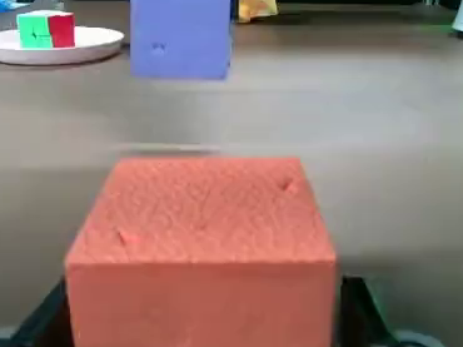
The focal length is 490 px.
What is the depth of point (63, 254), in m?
0.21
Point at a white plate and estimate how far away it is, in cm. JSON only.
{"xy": [103, 44], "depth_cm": 60.8}
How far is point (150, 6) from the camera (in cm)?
26.0
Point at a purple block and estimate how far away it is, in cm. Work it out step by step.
Location: (180, 31)
Edges: (130, 26), (229, 26)
Apparent size = 229 - 130 = 99 px
Real size ≈ 5.4 cm
Depth = focal length * real size / apparent size = 490 * 5.4 / 99 = 26.7 cm
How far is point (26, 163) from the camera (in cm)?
30.8
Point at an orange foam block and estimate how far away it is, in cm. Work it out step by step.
Location: (199, 263)
Edges: (68, 290), (333, 290)
Apparent size = 333 - 68 = 265 px
Real size ≈ 6.0 cm
Depth = focal length * real size / apparent size = 490 * 6.0 / 265 = 11.1 cm
